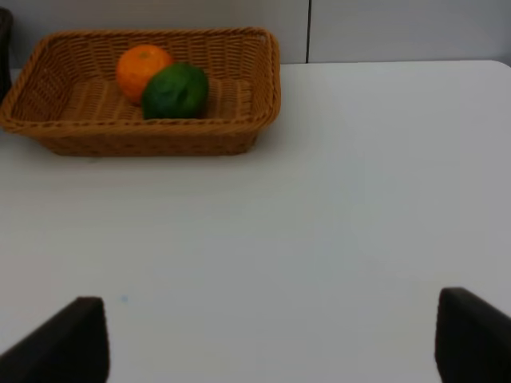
Is 300 millimeters more than the distance from the fingertips to the green fruit?
[A] Yes
[B] No
[B]
